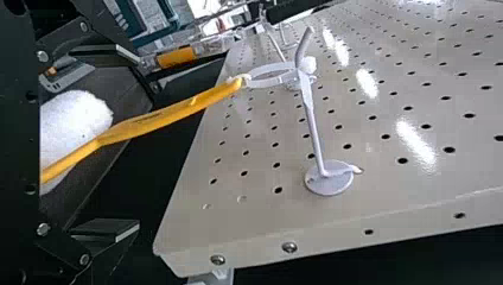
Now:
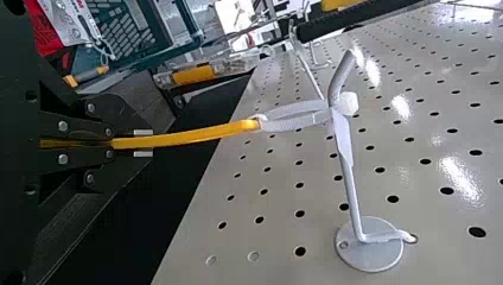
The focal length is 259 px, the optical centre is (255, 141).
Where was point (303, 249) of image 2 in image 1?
[280, 189]
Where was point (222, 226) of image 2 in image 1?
[213, 181]
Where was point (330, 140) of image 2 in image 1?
[299, 108]
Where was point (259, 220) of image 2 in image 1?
[243, 173]
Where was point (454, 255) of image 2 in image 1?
[386, 177]
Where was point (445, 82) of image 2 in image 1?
[391, 56]
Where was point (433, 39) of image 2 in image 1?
[386, 19]
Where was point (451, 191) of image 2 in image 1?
[388, 137]
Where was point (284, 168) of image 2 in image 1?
[261, 133]
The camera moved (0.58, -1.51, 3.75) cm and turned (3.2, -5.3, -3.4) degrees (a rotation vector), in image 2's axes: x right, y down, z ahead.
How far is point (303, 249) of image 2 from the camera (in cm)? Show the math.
Same point in image 1: (280, 189)
Lens distortion: small
Without the rotation = (280, 189) rotated by (-3.2, 5.3, 3.4) degrees = (302, 207)
Shift in y = 207 - 249 = -42 px
Pixels from centre = 207 - 141 = 66 px
Depth = (focal length × move down - pixels from centre × move ahead) / shift = (259 × (-1.51) - 66 × 3.75) / (-42) = (-391.09 - 247.5) / (-42) = -638.59 / (-42) = 15.2 cm
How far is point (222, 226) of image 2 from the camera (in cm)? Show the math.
Same point in image 1: (213, 181)
Lens distortion: small
Without the rotation = (213, 181) rotated by (-3.2, 5.3, 3.4) degrees = (234, 194)
Shift in y = 194 - 226 = -32 px
Pixels from centre = 194 - 141 = 53 px
Depth = (focal length × move down - pixels from centre × move ahead) / shift = (259 × (-1.51) - 53 × 3.75) / (-32) = (-391.09 - 198.75) / (-32) = -589.84 / (-32) = 18.4 cm
